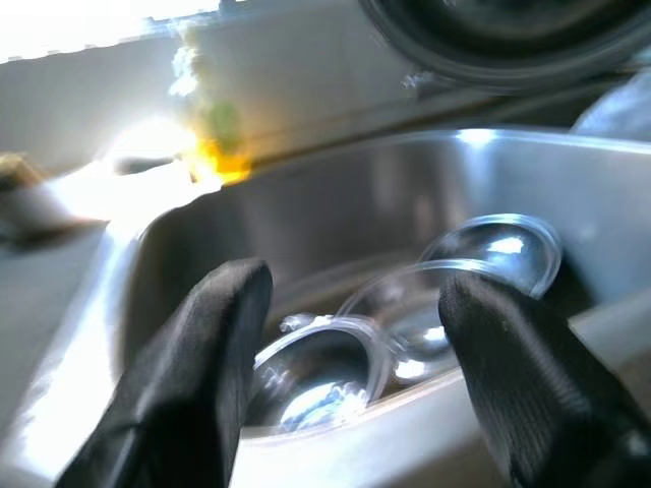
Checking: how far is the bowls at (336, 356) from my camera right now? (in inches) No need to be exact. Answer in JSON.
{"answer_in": 14}
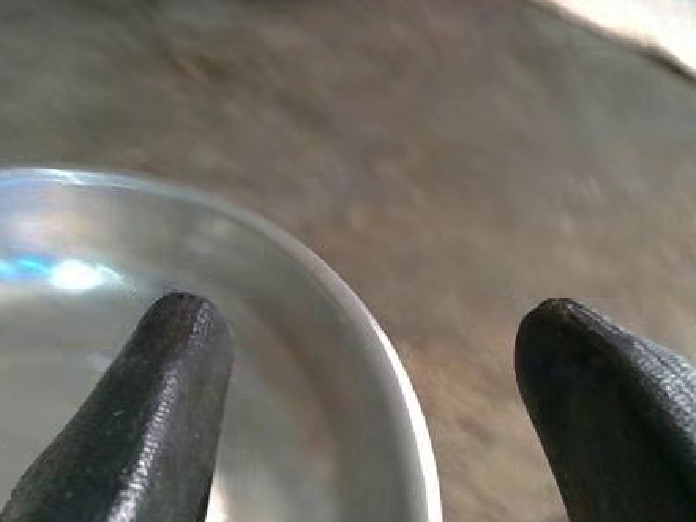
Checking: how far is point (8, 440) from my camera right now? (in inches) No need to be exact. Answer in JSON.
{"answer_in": 6}
